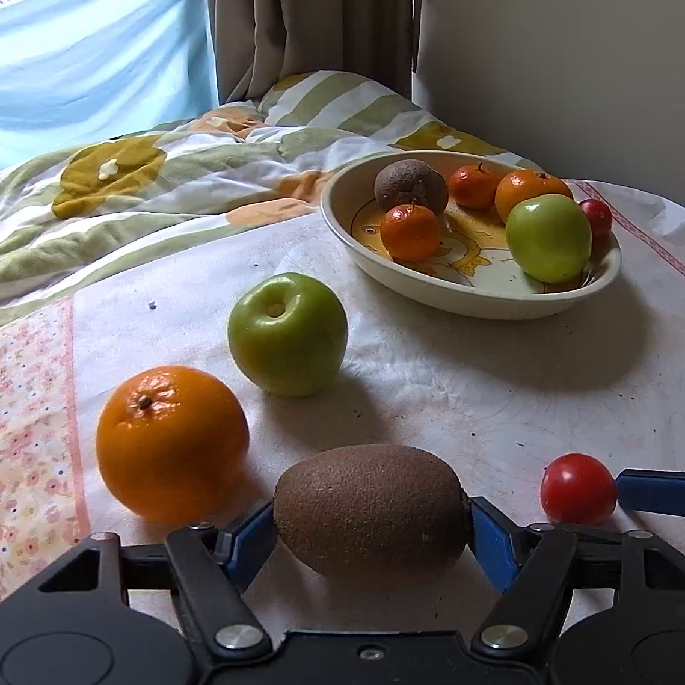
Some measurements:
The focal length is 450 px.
- Hauling the kiwi over to the red tomato located at [577, 489], which side of the kiwi is the leading side, left or right?
- right
- With y pointing up, when moving the mouse from the red tomato located at [577, 489] to the green apple, is the vertical offset negative or positive?
- positive
- To push the orange located at [172, 442] away from the red tomato located at [577, 489], should I put my hand on the right or left side of the orange located at [172, 442], as seen from the camera?
- right
- Once the picture is given a quarter turn to the right, is the orange located at [172, 442] positioned higher or lower than the green apple?
- higher
